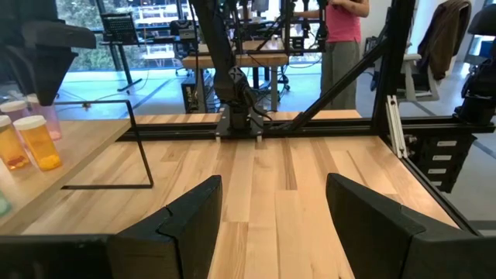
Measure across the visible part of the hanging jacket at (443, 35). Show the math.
Real size ≈ 28.0 cm
Edge pixels: (428, 28), (460, 43)
Apparent size = √((460 - 428)² + (43 - 28)²) = 35 px
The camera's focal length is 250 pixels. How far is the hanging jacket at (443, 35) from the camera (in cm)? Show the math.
Distance from the camera = focal length · real size / apparent size = 250 · 28.0 / 35 = 200.0 cm
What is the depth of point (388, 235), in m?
0.065
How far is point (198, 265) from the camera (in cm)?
7.5
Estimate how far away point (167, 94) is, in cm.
366.7
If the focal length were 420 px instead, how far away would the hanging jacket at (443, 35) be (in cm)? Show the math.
Distance from the camera = focal length · real size / apparent size = 420 · 28.0 / 35 = 336.0 cm
